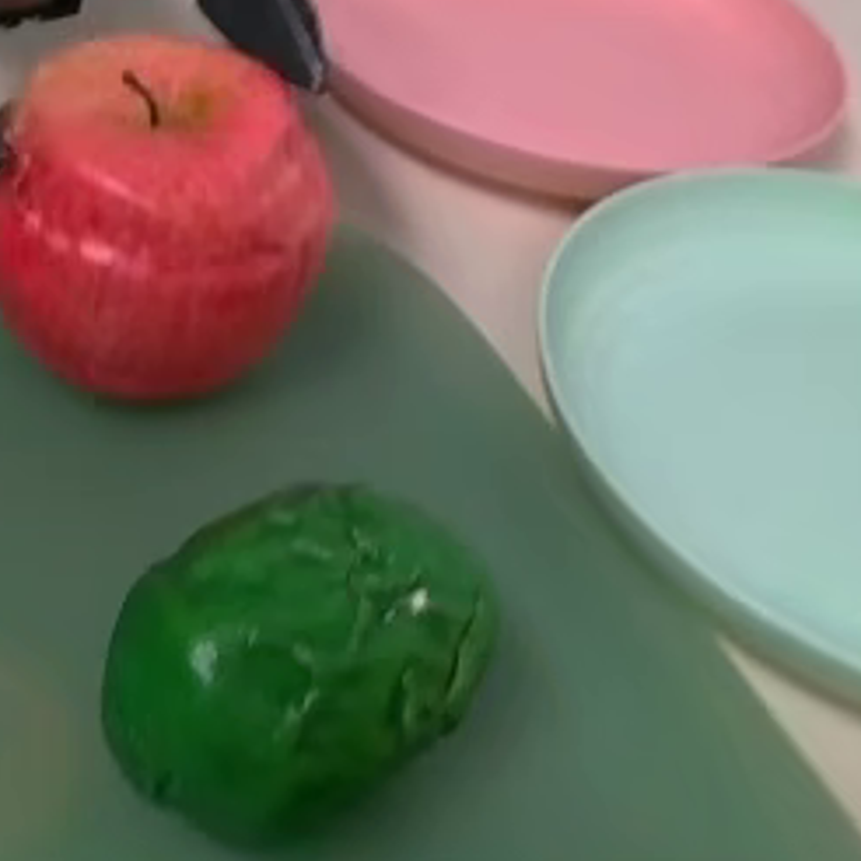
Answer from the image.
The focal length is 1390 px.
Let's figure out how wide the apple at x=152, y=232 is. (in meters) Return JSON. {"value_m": 0.070}
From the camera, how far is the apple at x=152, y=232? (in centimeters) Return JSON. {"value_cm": 27.6}
